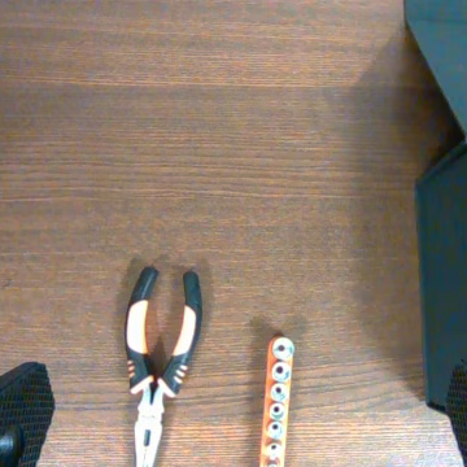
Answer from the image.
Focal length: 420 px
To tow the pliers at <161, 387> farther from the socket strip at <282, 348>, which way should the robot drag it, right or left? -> left
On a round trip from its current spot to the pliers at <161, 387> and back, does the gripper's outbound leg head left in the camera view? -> yes
